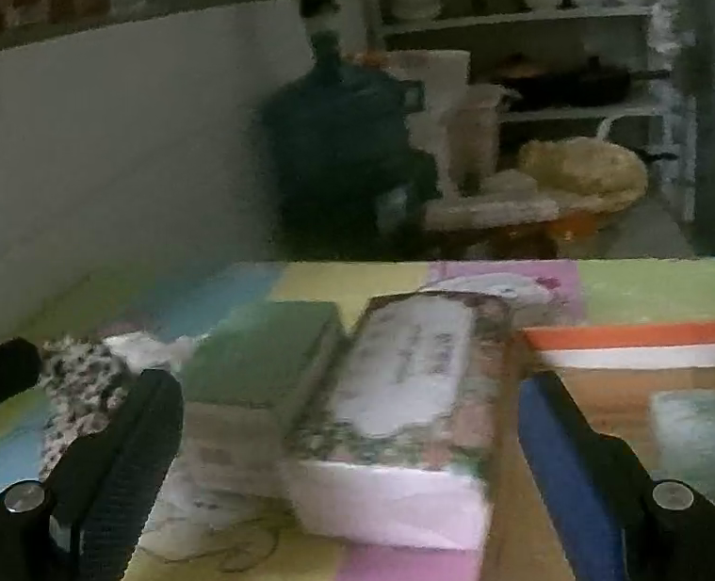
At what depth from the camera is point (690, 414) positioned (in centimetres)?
23.6

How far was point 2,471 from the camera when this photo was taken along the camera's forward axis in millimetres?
317

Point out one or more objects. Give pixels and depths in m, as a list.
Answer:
- green box [264, 373]: 0.270 m
- orange-rimmed cardboard tray [650, 335]: 0.302 m
- floral tissue pack [414, 411]: 0.242 m
- small tissue pack [711, 439]: 0.219 m

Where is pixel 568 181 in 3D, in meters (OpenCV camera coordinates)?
(0.470, -0.235, 1.214)

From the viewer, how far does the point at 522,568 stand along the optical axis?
0.720ft

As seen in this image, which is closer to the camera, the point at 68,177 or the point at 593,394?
the point at 593,394

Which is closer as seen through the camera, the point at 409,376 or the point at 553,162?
the point at 409,376

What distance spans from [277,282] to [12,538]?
44.4 centimetres

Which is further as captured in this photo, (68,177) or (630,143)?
(630,143)

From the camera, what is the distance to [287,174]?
1.092m

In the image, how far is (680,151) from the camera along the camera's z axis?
77.38 inches

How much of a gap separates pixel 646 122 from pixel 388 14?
1.002 metres

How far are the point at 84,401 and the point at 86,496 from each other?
0.277 metres

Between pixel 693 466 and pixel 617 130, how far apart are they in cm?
197.0

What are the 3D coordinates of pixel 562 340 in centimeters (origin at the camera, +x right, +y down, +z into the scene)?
(11.7, 3.0, 31.9)

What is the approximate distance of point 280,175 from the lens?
1.102m

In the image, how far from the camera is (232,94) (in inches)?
37.19

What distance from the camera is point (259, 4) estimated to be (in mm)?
1039
